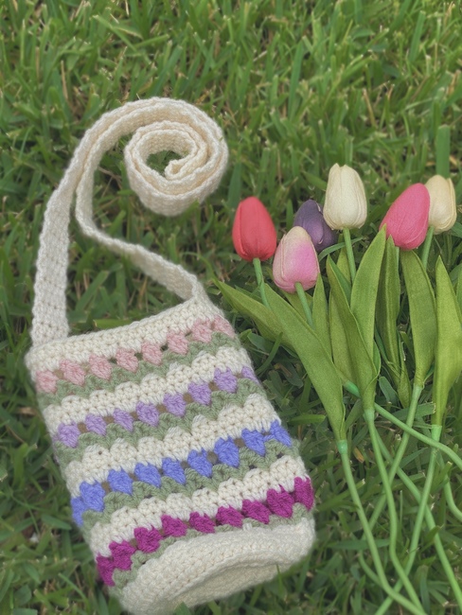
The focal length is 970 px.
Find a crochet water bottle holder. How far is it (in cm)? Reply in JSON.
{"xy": [163, 397], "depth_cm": 59.0}
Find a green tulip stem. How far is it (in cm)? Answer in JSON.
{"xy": [389, 505], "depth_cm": 57.7}
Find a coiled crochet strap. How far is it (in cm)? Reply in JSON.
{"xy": [143, 181], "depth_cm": 64.7}
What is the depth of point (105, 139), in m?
0.656
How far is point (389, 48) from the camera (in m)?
0.732
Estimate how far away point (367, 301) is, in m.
0.595
